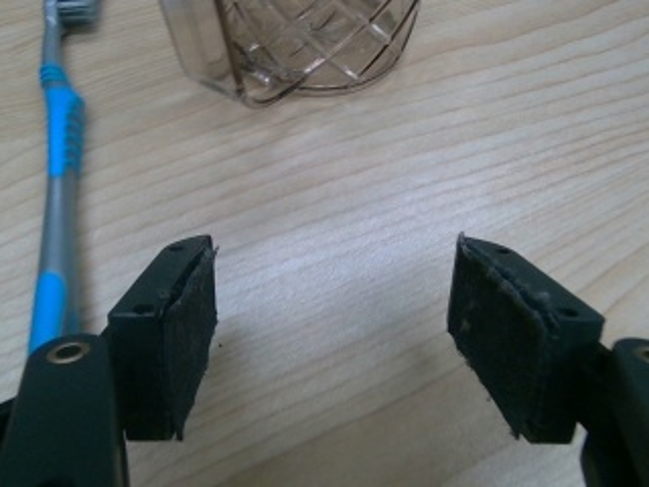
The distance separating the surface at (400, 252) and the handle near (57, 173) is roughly 10.0 centimeters.
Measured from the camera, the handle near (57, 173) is 11.9 centimeters away.
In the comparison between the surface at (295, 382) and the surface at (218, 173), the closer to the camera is the surface at (295, 382).
